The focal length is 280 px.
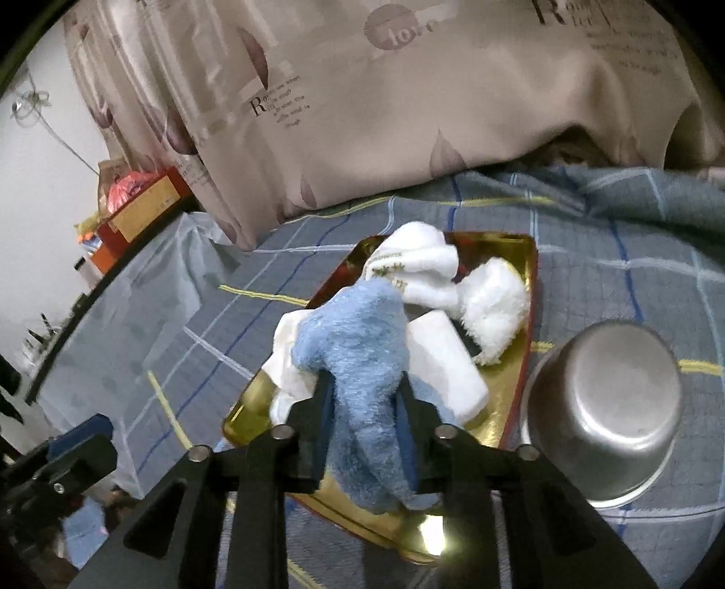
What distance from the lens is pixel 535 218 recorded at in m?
0.27

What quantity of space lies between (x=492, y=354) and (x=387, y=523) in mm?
128

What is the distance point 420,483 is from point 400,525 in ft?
0.35

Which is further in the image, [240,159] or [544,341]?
[240,159]

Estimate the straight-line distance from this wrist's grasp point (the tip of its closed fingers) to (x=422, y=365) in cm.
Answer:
4.9

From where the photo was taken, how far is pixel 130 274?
25.16 inches

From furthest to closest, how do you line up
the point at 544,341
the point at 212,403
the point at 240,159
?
the point at 240,159 > the point at 212,403 > the point at 544,341

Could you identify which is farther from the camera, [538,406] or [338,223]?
[338,223]

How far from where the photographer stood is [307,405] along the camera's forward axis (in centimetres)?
9.1

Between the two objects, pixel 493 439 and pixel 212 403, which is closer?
pixel 493 439

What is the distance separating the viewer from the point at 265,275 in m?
0.45

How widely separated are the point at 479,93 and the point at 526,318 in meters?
0.28

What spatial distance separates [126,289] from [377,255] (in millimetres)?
860

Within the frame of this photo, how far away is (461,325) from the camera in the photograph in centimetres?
18.2

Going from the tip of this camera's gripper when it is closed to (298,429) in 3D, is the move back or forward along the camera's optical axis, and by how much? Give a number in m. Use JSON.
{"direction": "back", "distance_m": 0.050}

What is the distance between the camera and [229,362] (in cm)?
31.2

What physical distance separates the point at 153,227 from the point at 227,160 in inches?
16.70

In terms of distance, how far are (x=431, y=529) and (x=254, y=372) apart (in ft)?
0.76

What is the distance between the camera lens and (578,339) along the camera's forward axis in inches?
4.96

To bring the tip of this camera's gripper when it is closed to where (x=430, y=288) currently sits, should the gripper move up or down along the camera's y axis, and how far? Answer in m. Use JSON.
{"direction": "up", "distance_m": 0.049}

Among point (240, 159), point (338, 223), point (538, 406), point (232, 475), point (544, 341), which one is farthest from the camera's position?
point (240, 159)

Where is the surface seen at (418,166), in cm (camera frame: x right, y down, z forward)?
(8.0, -19.5, 34.5)

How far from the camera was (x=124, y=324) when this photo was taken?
63.8 centimetres

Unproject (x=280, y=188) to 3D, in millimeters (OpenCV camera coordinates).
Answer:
(-184, -273, 579)

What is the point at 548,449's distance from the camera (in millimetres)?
116

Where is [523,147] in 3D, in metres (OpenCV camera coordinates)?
(0.197, -0.195, 0.254)

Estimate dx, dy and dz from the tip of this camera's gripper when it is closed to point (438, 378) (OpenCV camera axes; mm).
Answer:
(45, 5, 26)
